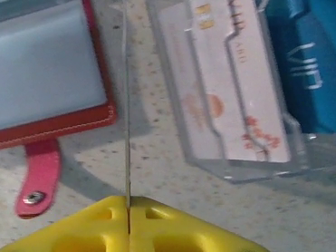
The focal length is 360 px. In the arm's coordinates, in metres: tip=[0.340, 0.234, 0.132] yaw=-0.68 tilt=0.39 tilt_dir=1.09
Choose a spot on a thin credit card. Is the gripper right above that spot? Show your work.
Thin credit card: pixel (128, 99)
Going straight down, the gripper lands at: (144, 126)
Offset right in the picture ≈ -0.010 m
Offset up in the picture ≈ 0.015 m
Picture right, in the arm's axes = (cos(yaw), sin(yaw)) = (cos(-0.68), sin(-0.68)) = (0.778, -0.629)
Picture up, in the arm's axes = (-sin(yaw), cos(yaw)) = (0.629, 0.778)
Move = offset right * picture right + offset up * picture up = -0.010 * (0.778, -0.629) + 0.015 * (0.629, 0.778) = (0.002, 0.018) m
Target = tip + move = (0.340, 0.234) + (0.002, 0.018) = (0.342, 0.252) m
Distance to move = sqrt(0.002^2 + 0.018^2) = 0.018 m
Lined up (within 0.02 m)? 0.018 < 0.02, so yes
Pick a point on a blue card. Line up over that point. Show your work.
Blue card: pixel (319, 52)
Going straight down, the gripper lands at: (144, 126)
Offset right in the picture ≈ 0.078 m
Offset up in the picture ≈ 0.042 m
Picture right, in the arm's axes = (cos(yaw), sin(yaw)) = (cos(-0.68), sin(-0.68)) = (0.778, -0.629)
Picture up, in the arm's axes = (-sin(yaw), cos(yaw)) = (0.629, 0.778)
Move = offset right * picture right + offset up * picture up = 0.078 * (0.778, -0.629) + 0.042 * (0.629, 0.778) = (0.087, -0.016) m
Target = tip + move = (0.340, 0.234) + (0.087, -0.016) = (0.427, 0.218) m
Distance to move = sqrt(0.087^2 + (-0.016)^2) = 0.088 m
Lined up before moving (within 0.02 m)? 0.088 >= 0.02, so no
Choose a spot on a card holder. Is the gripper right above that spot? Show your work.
Card holder: pixel (5, 12)
Going straight down, the gripper lands at: (144, 126)
Offset right in the picture ≈ -0.080 m
Offset up in the picture ≈ 0.068 m
Picture right, in the arm's axes = (cos(yaw), sin(yaw)) = (cos(-0.68), sin(-0.68)) = (0.778, -0.629)
Picture up, in the arm's axes = (-sin(yaw), cos(yaw)) = (0.629, 0.778)
Move = offset right * picture right + offset up * picture up = -0.080 * (0.778, -0.629) + 0.068 * (0.629, 0.778) = (-0.019, 0.103) m
Target = tip + move = (0.340, 0.234) + (-0.019, 0.103) = (0.321, 0.337) m
Distance to move = sqrt((-0.019)^2 + 0.103^2) = 0.105 m
Lined up (within 0.02 m)? 0.105 >= 0.02, so no
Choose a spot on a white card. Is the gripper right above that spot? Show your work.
White card: pixel (232, 80)
Going straight down, the gripper lands at: (144, 126)
Offset right in the picture ≈ 0.044 m
Offset up in the picture ≈ 0.029 m
Picture right, in the arm's axes = (cos(yaw), sin(yaw)) = (cos(-0.68), sin(-0.68)) = (0.778, -0.629)
Picture up, in the arm's axes = (-sin(yaw), cos(yaw)) = (0.629, 0.778)
Move = offset right * picture right + offset up * picture up = 0.044 * (0.778, -0.629) + 0.029 * (0.629, 0.778) = (0.052, -0.005) m
Target = tip + move = (0.340, 0.234) + (0.052, -0.005) = (0.392, 0.229) m
Distance to move = sqrt(0.052^2 + (-0.005)^2) = 0.052 m
Lined up (within 0.02 m)? 0.052 >= 0.02, so no
